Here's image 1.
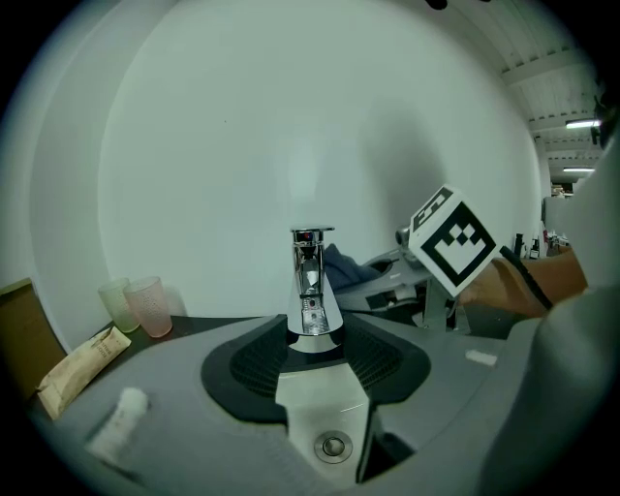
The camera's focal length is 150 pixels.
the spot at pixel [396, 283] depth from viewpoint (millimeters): 132
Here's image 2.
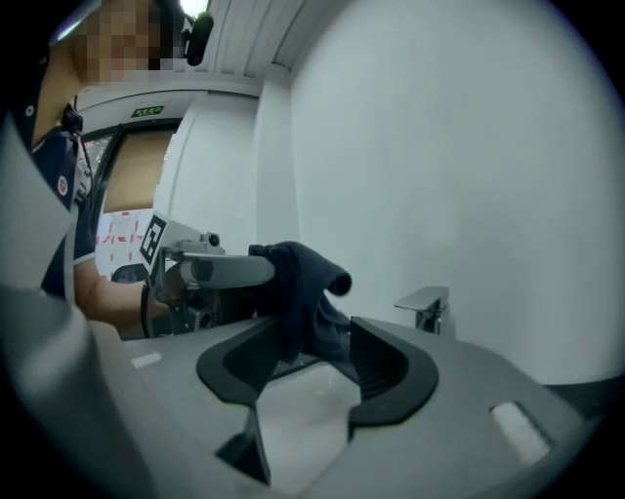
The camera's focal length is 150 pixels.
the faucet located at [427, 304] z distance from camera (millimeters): 143
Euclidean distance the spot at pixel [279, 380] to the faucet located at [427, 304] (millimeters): 324
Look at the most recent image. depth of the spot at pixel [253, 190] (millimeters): 636
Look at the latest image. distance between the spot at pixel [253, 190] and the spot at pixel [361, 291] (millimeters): 621
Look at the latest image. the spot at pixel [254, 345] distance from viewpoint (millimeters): 62
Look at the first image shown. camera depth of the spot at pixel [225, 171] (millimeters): 213
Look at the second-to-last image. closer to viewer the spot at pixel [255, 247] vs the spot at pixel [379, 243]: spot at pixel [255, 247]
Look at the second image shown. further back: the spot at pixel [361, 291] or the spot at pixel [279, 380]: spot at pixel [361, 291]
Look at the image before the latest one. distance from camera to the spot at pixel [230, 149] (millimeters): 208
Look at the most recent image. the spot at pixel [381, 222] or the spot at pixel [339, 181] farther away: spot at pixel [339, 181]
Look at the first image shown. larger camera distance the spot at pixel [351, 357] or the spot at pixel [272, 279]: spot at pixel [272, 279]
